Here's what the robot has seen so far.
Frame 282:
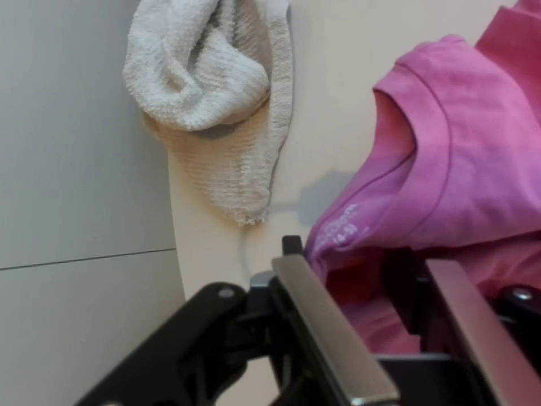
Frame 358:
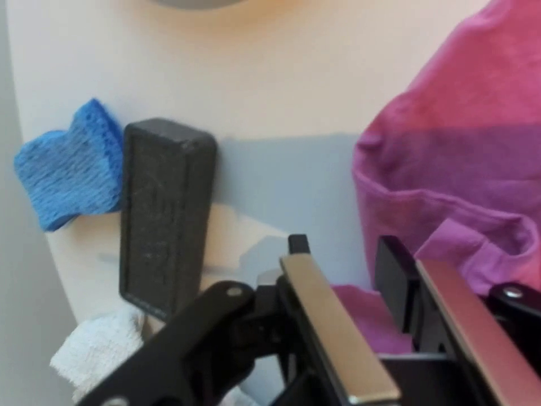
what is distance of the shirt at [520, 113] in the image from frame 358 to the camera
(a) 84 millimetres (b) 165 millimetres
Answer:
b
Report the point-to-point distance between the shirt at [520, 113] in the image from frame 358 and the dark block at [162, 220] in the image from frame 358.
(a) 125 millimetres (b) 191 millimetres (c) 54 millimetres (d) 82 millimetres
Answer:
b
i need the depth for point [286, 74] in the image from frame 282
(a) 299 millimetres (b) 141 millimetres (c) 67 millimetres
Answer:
a
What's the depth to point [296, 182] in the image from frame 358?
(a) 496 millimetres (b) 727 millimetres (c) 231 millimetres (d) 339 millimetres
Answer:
c
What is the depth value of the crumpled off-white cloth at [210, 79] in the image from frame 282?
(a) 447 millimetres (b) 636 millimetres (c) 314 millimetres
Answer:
c
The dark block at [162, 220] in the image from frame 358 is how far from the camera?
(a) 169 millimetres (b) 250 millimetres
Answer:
b
